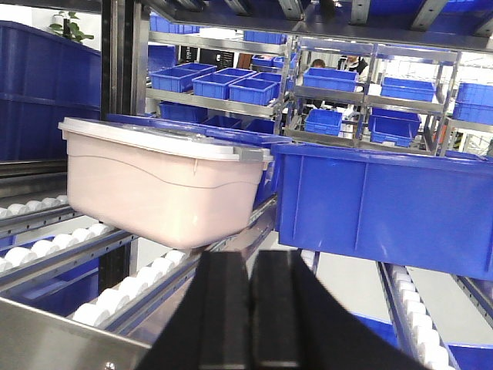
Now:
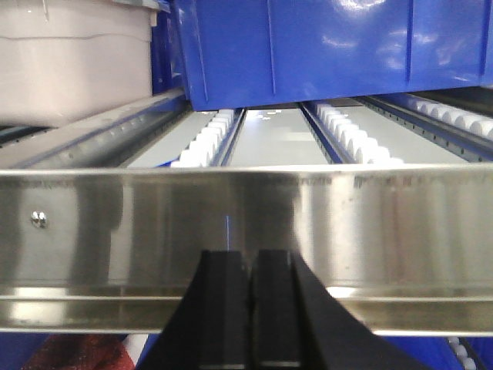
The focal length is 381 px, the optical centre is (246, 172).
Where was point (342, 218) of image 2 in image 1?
out of view
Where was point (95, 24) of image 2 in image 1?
[226, 178]
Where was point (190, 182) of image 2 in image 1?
out of view
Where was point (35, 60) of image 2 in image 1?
[175, 197]
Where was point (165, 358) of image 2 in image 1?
on the gripper
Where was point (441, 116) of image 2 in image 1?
out of view
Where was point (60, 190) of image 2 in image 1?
out of view
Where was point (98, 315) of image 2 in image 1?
out of view
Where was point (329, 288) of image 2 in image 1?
out of view
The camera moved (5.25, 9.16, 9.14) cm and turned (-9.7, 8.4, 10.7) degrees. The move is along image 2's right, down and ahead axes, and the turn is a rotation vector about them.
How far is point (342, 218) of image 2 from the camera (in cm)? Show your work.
Same point in image 1: out of view, so can't triangulate
Depth ~ 18.2 cm
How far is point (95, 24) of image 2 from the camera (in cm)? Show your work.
Same point in image 1: (226, 178)
Lens distortion: small
With the camera's turn undone = (226, 178) rotated by (9.7, -8.4, -10.7) degrees = (164, 122)
Shift in y = 122 - 24 = 98 px
Pixels from centre = 122 - 172 = -50 px
Depth = (focal length * move down - pixels from centre * move ahead) / shift = (381 * 9.16 - (-50) * 9.14) / 98 = (3489.96 - (-457)) / 98 = 3946.96 / 98 = 40.3 cm
